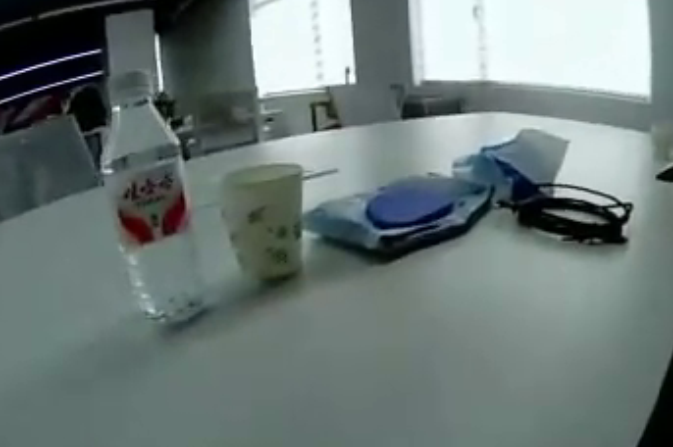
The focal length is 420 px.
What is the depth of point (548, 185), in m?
0.499
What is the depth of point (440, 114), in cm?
263.6
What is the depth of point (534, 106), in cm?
235.0
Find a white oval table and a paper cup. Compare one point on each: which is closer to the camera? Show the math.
White oval table: pixel (338, 406), depth: about 19.9 cm
Paper cup: pixel (265, 222), depth: about 30.2 cm
Depths: 19.9 < 30.2
Answer: white oval table
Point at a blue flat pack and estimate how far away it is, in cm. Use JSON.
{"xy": [397, 208], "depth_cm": 42.9}
